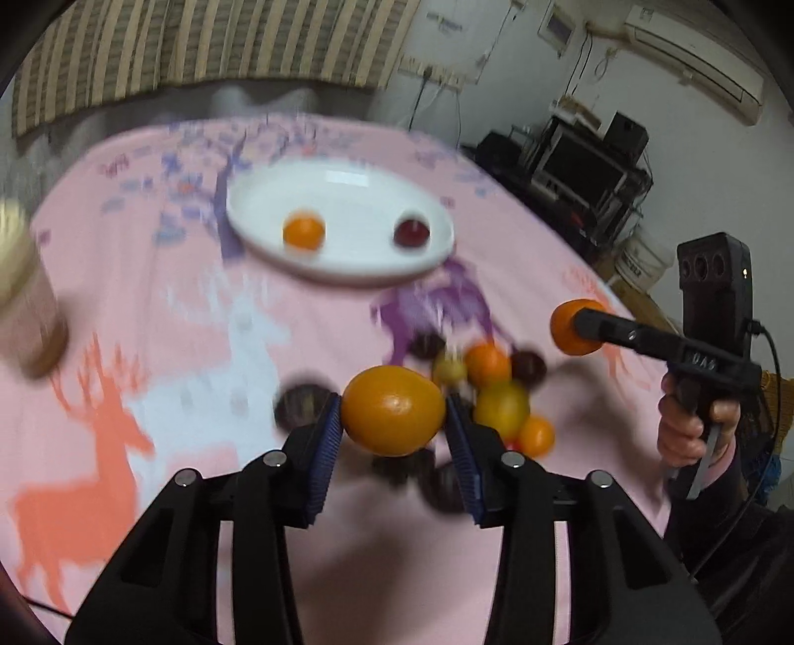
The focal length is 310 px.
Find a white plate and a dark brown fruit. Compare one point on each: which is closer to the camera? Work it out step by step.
White plate: at (360, 205), depth ≈ 37.2 cm
Dark brown fruit: at (412, 233), depth ≈ 30.6 cm
Compare the depths: 30.6 < 37.2
Closer to the camera: dark brown fruit
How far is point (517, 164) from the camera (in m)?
1.19
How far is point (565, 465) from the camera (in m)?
0.21
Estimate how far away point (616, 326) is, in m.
0.15
